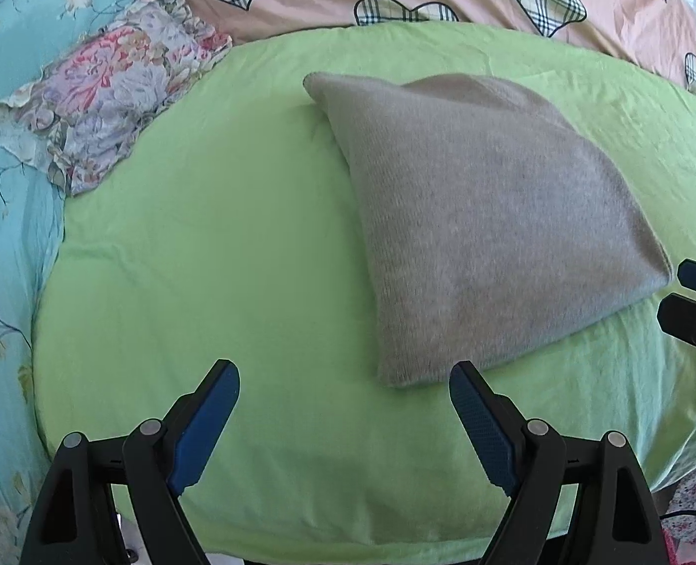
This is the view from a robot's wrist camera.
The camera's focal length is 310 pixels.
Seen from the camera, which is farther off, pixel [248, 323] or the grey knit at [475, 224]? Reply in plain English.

Pixel [248, 323] is further.

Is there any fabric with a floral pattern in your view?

Yes, there is ruffled fabric with a floral pattern in the upper left.

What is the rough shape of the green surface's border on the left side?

Curved and rounded

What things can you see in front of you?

I can see a folded grey knit item on a green sheet, with blue, pink and floral fabrics around the edges and black gripper fingers in front.

